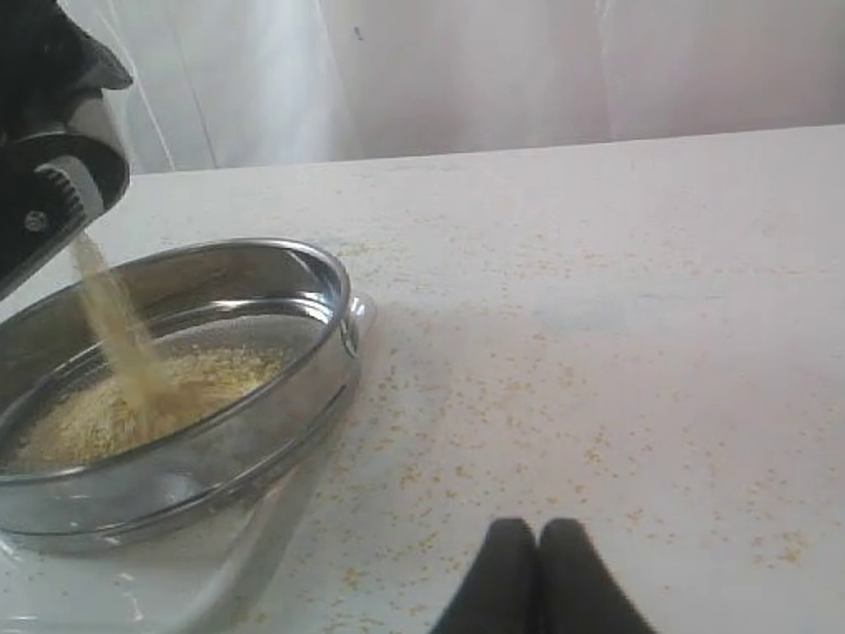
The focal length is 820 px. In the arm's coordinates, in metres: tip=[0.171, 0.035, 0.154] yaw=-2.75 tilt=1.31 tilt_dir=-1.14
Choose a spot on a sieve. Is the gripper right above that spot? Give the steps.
Sieve: at (308, 356)
Where the gripper would land: below the image
Gap right in the image ~ -0.107 m
Gap up in the image ~ 0.226 m
Image right, in the arm's axes = (cos(yaw), sin(yaw)) = (cos(-2.75), sin(-2.75)) = (-0.924, -0.382)
Image up, in the arm's axes = (-sin(yaw), cos(yaw)) = (0.382, -0.924)
Move = gap right * image right + gap up * image up = -0.107 * (-0.924, -0.382) + 0.226 * (0.382, -0.924) = (0.185, -0.168) m
Goal = tip + move = (0.171, 0.035) + (0.185, -0.168) = (0.356, -0.133) m
Length of the move = sqrt(0.185**2 + (-0.168)**2) = 0.250 m
Lined up (within 0.02 m)? 0.250 >= 0.02, so no
